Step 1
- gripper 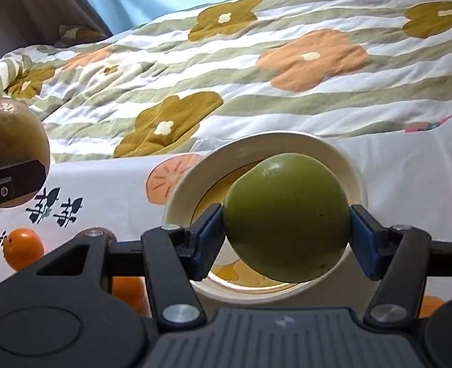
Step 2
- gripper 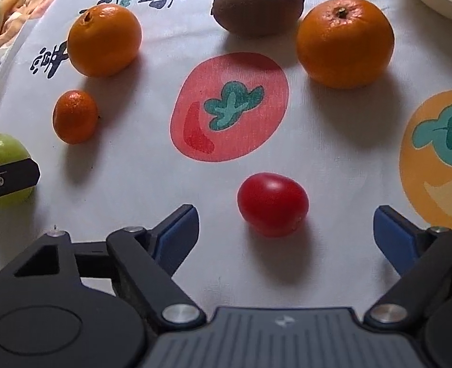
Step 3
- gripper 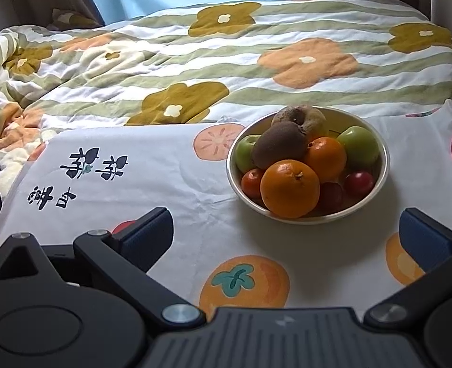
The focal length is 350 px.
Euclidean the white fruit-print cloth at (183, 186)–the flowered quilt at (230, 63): 665 mm
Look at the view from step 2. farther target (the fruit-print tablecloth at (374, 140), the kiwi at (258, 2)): the kiwi
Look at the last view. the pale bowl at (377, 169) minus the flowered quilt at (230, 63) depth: -627 mm
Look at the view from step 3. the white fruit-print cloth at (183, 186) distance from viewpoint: 479 mm
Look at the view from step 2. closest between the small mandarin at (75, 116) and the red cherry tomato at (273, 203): the red cherry tomato
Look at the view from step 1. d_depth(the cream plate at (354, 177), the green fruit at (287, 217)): 194 mm
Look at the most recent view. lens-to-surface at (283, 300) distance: 346 mm
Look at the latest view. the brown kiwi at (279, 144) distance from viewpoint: 382 mm
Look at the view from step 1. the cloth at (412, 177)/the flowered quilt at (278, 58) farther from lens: the flowered quilt
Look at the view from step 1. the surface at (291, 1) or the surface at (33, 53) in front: the surface at (291, 1)
